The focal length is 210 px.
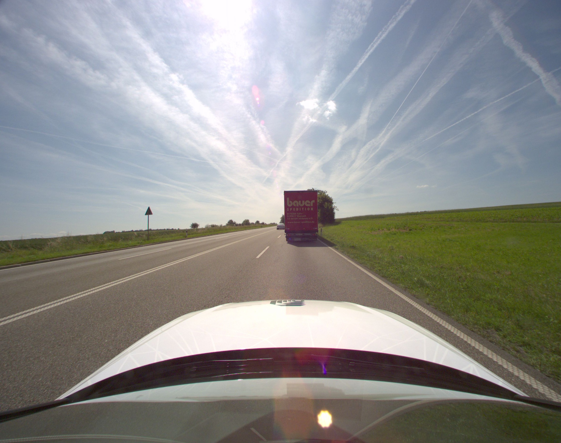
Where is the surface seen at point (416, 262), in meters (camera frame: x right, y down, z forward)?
(4.84, 1.52, 7.68)

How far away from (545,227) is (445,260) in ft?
55.7

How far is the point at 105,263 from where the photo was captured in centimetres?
869

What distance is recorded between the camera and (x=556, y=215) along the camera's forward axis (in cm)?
2371

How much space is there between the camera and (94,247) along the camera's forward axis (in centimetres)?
1340

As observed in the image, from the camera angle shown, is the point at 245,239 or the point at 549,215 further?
the point at 549,215

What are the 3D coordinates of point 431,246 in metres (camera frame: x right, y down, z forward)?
(7.91, 1.40, 11.31)

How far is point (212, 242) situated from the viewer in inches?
707

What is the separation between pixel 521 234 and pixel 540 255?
10.0m

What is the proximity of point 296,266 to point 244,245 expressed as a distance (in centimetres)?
782

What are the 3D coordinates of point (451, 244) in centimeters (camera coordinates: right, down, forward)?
(961, 135, 1205)

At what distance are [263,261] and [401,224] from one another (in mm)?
25465

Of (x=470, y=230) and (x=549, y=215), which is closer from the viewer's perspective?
(x=470, y=230)

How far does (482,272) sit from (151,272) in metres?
9.92

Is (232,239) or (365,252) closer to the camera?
(365,252)

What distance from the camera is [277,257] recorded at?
952cm

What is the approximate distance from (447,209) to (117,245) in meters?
67.1

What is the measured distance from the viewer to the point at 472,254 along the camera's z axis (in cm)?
864

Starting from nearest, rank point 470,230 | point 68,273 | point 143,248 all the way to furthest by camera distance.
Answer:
point 68,273
point 143,248
point 470,230

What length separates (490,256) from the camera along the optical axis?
830 cm

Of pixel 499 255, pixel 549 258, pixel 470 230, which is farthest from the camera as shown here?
pixel 470 230

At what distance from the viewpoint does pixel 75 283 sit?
564cm

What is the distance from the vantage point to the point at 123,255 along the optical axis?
11170 millimetres
